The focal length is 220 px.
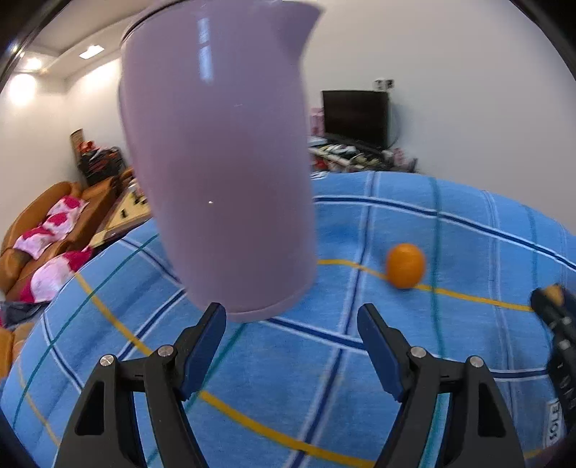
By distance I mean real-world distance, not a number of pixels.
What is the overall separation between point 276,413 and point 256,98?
0.569 ft

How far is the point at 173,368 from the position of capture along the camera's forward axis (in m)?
0.06

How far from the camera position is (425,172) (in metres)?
1.27

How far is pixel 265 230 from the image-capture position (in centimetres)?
13.1

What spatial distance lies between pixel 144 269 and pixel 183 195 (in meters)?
0.14

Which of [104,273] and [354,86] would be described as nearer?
[104,273]

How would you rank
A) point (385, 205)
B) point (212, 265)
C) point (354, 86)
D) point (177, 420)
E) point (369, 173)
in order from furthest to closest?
point (354, 86)
point (369, 173)
point (385, 205)
point (212, 265)
point (177, 420)

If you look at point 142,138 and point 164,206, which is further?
point 164,206

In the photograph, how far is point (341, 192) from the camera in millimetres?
242

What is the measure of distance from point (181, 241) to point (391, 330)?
0.414 feet

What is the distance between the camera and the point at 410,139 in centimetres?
127.0

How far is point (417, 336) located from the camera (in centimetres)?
13.6

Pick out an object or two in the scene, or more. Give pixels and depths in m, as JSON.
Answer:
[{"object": "jug", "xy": [220, 173], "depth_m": 0.102}, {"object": "orange", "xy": [406, 265], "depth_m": 0.165}]

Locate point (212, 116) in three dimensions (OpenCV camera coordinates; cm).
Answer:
(-3.6, -6.1, 8.5)

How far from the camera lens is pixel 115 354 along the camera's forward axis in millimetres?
129

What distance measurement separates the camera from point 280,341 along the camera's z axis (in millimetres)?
152

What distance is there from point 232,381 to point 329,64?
2427 millimetres

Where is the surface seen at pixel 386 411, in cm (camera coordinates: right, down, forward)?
(5.9, 10.0, 9.9)
